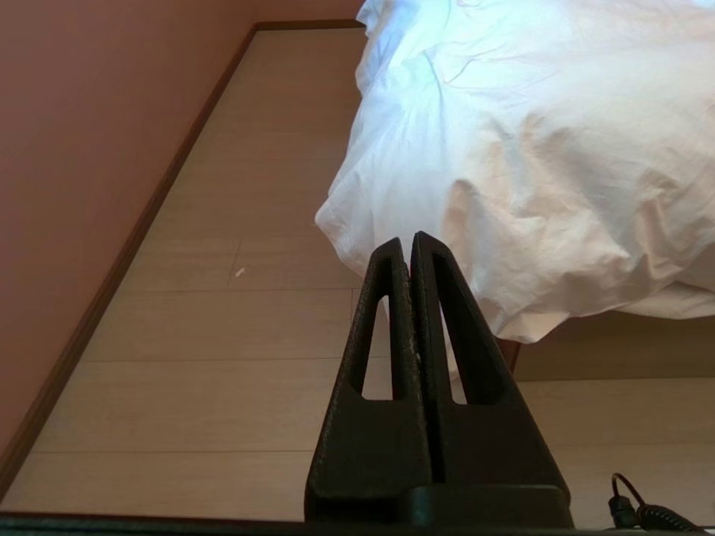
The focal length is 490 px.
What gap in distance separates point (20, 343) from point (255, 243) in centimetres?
54.8

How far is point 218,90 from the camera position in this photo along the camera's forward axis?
1.905 meters

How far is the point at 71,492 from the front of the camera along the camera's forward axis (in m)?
0.790

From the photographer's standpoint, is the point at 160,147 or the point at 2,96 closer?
the point at 2,96

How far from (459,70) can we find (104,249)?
902 mm

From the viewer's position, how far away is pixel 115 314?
107.6 centimetres

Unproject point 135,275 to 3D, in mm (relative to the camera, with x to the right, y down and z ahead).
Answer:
(-533, 17, 1167)

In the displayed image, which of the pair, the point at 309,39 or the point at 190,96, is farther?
the point at 309,39

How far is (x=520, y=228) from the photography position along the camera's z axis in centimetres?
51.6

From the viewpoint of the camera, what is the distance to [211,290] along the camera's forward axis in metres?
1.119

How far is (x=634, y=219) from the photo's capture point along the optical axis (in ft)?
1.653

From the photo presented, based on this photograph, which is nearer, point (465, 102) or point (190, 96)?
point (465, 102)

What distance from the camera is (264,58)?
7.223ft

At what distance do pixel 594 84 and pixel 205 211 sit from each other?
1074mm

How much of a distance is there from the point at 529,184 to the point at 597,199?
75 mm

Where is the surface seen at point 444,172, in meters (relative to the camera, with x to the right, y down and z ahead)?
(0.095, -0.105, 0.533)

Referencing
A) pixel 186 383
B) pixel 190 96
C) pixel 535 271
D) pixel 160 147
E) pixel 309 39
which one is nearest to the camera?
pixel 535 271

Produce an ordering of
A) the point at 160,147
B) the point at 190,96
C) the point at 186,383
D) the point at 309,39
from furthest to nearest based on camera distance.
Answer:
the point at 309,39
the point at 190,96
the point at 160,147
the point at 186,383

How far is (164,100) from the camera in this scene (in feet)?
4.719

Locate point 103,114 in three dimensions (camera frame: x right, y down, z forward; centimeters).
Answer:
(-58.0, -35.1, 111.2)

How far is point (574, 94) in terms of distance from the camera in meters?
0.509

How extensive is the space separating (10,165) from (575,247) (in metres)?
0.900

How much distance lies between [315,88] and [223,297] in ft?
3.751
